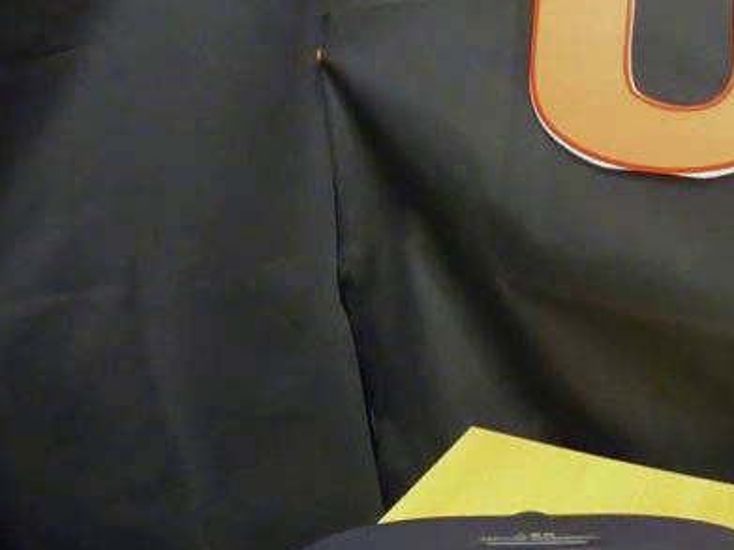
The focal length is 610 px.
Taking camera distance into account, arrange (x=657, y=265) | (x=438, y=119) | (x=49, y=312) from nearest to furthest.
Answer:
(x=657, y=265) → (x=438, y=119) → (x=49, y=312)

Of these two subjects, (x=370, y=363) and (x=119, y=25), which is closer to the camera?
(x=119, y=25)

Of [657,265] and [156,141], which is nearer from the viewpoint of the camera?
[657,265]

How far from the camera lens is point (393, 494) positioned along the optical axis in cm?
84.8

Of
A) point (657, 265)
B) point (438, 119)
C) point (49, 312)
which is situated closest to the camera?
point (657, 265)

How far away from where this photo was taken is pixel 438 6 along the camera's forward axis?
601mm

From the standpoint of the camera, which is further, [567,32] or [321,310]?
[321,310]

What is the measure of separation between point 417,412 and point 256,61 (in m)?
0.550

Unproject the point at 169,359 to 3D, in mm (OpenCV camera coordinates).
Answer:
(-259, 112, 738)

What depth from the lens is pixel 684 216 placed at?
46.3 cm

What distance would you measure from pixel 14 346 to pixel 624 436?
776 millimetres

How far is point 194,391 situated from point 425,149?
1.462 ft

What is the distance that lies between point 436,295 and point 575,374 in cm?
20.2

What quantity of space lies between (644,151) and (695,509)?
381mm

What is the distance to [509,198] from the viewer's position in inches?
22.71

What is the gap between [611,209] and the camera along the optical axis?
50.9 centimetres

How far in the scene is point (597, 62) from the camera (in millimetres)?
501

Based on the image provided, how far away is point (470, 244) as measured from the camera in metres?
0.629

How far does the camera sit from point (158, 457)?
770mm

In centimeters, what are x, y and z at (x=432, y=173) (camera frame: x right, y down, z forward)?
(6.7, -12.6, 63.8)

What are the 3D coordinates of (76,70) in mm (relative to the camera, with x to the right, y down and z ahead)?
(-369, -291, 627)

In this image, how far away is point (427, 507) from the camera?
53.6cm

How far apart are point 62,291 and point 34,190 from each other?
5.90 inches
